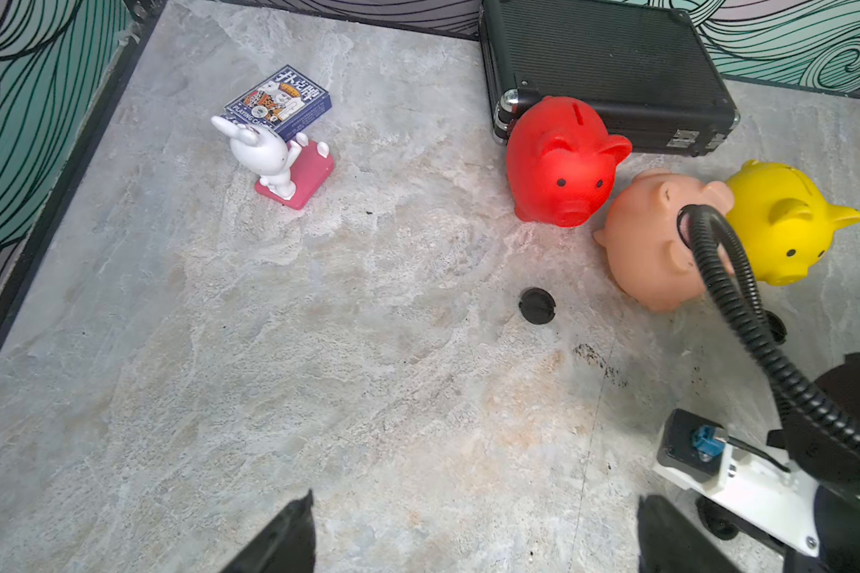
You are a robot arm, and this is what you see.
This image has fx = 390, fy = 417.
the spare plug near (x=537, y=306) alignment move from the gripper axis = Right by 6.0 centimeters; down by 9.6 centimeters
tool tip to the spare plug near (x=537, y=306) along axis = 26.5 centimeters
